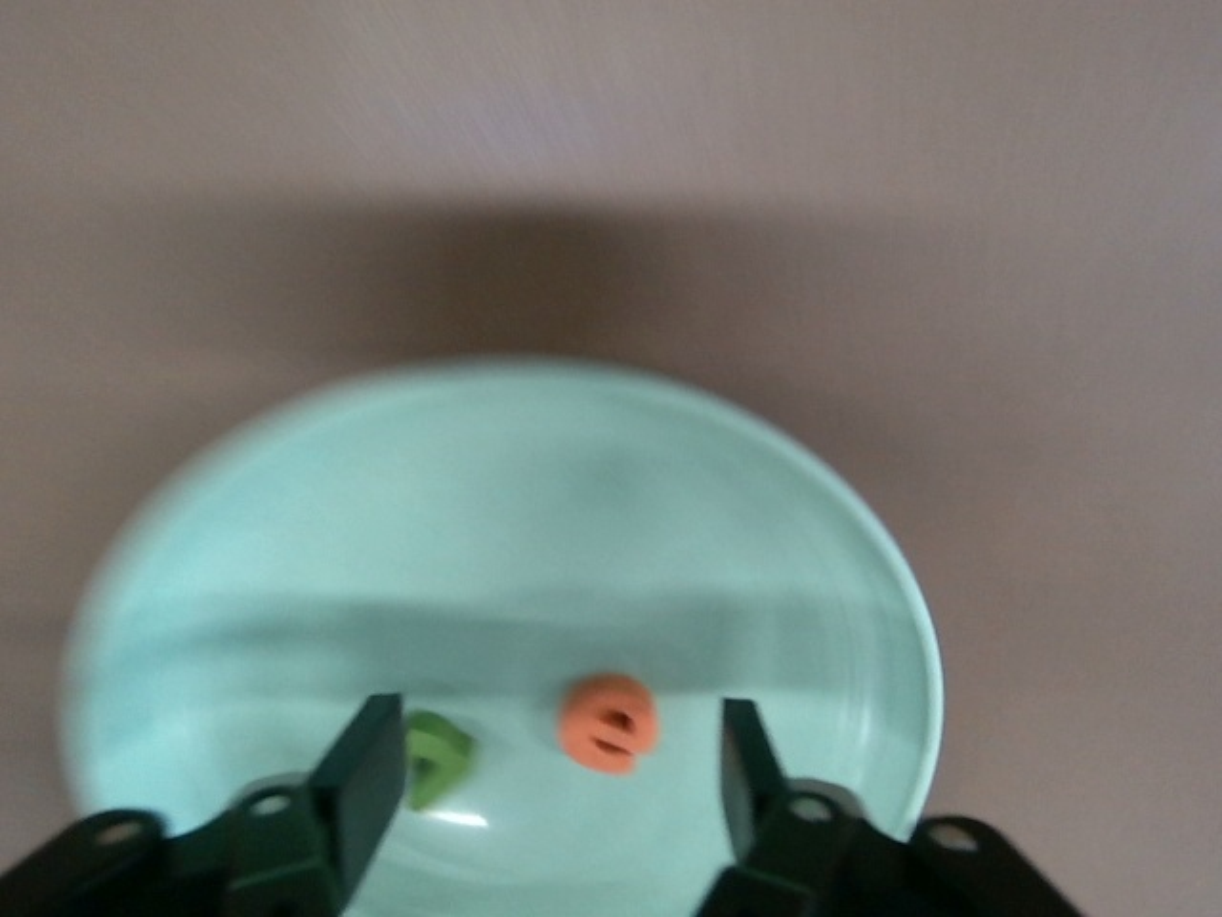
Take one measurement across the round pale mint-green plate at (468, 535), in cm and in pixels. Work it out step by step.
Real span ≈ 21.3 cm
Edges: (73, 639), (934, 639)
Span in the image = 934 - 73 = 861 px
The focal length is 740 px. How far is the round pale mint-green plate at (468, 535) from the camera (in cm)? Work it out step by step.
Distance from the camera = focal length · real span / span in the image = 740 · 21.3 / 861 = 18.3 cm
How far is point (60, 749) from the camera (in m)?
0.198
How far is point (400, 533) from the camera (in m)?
0.174
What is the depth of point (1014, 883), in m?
0.095
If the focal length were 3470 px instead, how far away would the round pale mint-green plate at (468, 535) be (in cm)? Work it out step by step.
Distance from the camera = focal length · real span / span in the image = 3470 · 21.3 / 861 = 85.8 cm
